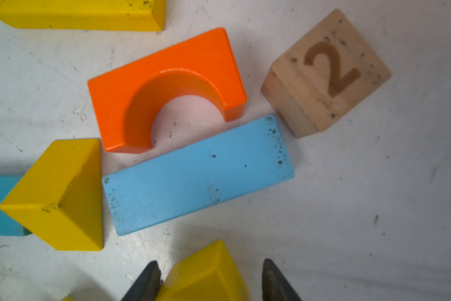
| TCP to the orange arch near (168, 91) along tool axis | 3.7 cm |
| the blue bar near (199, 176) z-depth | 9.4 cm |
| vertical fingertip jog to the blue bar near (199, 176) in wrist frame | Up 3.8 cm |
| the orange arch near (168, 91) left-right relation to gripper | Left |
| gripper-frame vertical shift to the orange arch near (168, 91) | Up 7.0 cm |
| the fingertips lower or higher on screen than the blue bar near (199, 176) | Lower |
